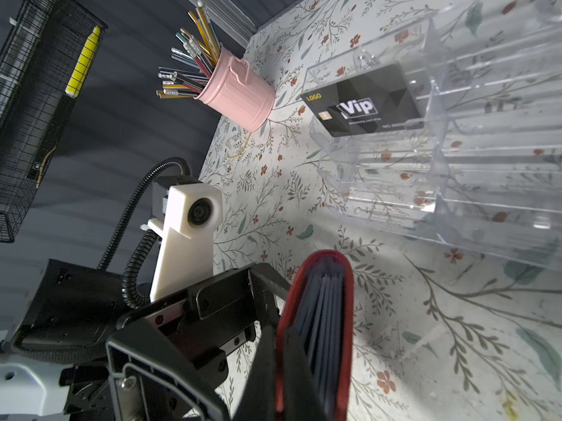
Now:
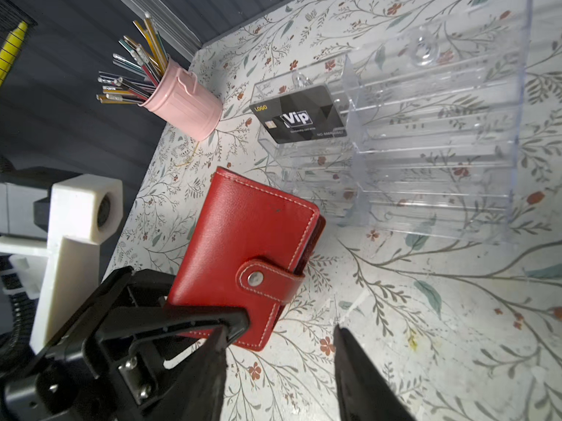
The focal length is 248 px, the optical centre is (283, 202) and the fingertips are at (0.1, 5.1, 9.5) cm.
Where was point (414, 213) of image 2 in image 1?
[521, 234]
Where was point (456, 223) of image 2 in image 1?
out of view
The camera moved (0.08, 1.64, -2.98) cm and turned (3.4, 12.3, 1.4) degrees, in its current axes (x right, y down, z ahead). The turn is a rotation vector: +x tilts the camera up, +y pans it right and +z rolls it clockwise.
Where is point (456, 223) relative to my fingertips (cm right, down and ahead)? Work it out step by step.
Same point in image 1: out of view, so can't triangulate
Depth by eye ≈ 19.4 cm
Right of the camera ≈ 13.6 cm
Down from the camera ≈ 1.5 cm
Offset = (right, down, depth) − fingertips = (13.6, 1.5, 19.4) − (0.1, 5.1, 9.5) = (13.5, -3.6, 9.9) cm
Between the fingers? no
